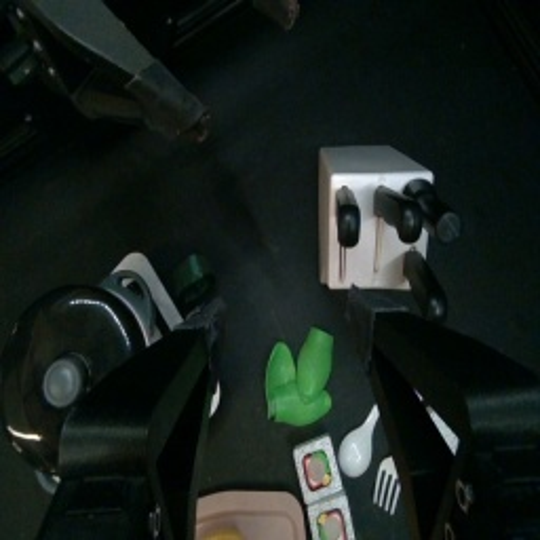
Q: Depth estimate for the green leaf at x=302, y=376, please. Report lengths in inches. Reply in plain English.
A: Around 12.9 in.
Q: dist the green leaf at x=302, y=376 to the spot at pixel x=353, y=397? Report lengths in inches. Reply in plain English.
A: My estimate is 2.1 in.
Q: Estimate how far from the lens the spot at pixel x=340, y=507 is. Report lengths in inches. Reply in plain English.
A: Its depth is about 11.7 in.
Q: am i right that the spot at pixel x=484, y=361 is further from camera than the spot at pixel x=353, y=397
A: Nope
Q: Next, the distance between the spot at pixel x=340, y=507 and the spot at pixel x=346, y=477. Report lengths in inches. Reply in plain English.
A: Just about 1.0 in.
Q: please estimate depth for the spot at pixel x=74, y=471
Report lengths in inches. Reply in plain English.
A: 2.8 in.
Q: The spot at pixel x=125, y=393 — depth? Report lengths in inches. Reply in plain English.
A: About 3.1 in from the camera.
